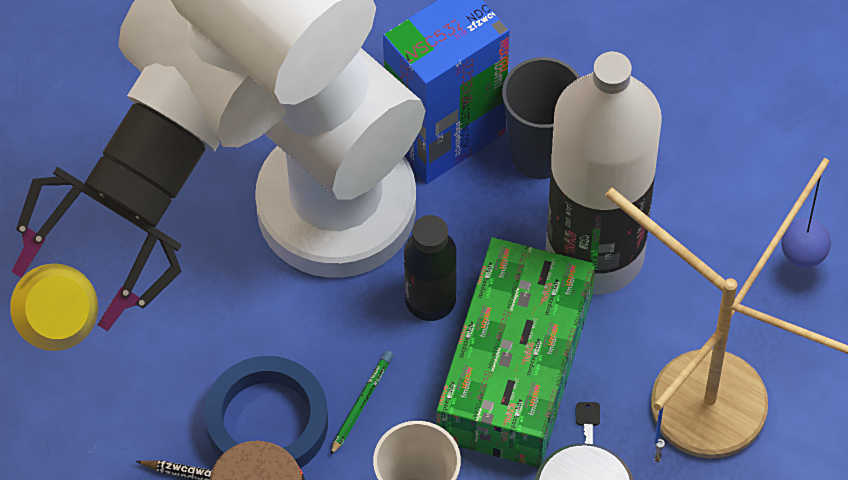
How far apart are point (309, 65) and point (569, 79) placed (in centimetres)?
40.3

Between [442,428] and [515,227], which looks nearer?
[442,428]

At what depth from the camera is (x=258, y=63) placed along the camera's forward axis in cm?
239.5

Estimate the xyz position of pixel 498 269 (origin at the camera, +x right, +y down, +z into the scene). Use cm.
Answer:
(6.4, 2.5, 270.6)

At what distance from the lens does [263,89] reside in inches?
98.28

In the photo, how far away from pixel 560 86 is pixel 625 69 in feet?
0.874

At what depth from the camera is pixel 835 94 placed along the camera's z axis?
286.0cm

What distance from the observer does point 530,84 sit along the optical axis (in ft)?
9.109

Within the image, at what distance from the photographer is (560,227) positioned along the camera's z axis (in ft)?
8.827

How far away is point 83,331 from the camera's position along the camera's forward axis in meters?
2.498

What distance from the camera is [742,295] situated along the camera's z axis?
8.448 feet

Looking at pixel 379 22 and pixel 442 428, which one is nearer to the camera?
pixel 442 428

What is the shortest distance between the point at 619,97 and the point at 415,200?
1.016ft

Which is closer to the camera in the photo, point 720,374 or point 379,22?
point 720,374

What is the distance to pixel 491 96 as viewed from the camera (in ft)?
9.069

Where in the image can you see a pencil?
[178,469]

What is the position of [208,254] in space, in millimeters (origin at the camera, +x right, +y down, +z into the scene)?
(-191, 13, 2785)

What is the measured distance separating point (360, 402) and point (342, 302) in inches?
4.03
